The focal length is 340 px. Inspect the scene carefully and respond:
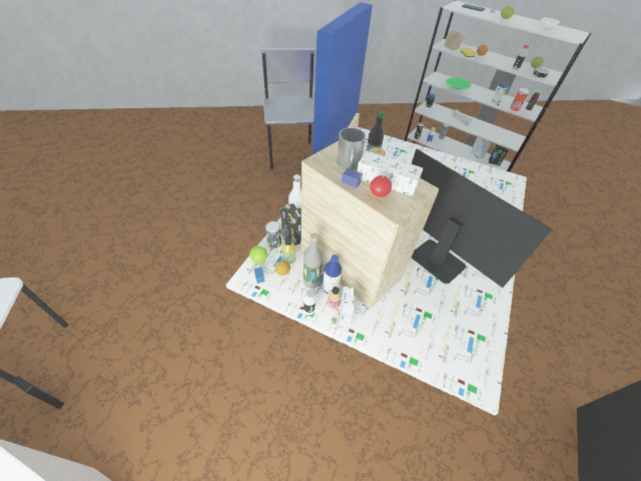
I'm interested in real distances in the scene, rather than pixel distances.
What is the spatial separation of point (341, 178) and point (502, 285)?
2.609ft

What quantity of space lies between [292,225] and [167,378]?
1104 mm

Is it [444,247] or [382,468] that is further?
[382,468]

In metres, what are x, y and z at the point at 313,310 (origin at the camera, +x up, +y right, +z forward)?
(-0.280, -0.026, 1.360)

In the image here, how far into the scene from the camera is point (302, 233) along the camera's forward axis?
58.10 inches

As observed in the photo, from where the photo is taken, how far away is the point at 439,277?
1.514m

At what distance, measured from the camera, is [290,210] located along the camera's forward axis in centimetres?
149.4

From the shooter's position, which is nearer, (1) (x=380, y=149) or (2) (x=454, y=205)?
(2) (x=454, y=205)

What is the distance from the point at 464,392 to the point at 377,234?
65.2 cm

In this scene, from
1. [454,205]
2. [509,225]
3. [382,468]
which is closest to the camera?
[509,225]

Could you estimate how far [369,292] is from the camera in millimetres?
1338

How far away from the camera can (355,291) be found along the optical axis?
141.3 cm

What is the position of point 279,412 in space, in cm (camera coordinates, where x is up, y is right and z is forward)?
(-87.7, -20.7, 172.5)

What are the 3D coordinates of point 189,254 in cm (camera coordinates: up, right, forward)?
(-9.4, -91.0, 235.2)

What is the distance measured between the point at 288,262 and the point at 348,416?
0.876 m

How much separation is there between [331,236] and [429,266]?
0.528m

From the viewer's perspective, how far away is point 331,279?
1.348m

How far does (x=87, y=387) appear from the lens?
175.7 centimetres

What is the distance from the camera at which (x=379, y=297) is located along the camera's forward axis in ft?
4.552

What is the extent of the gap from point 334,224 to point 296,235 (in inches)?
13.24

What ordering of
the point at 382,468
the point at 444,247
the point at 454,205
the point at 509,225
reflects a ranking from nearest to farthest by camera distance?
the point at 509,225 < the point at 454,205 < the point at 444,247 < the point at 382,468

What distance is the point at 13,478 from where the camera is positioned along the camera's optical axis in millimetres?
932
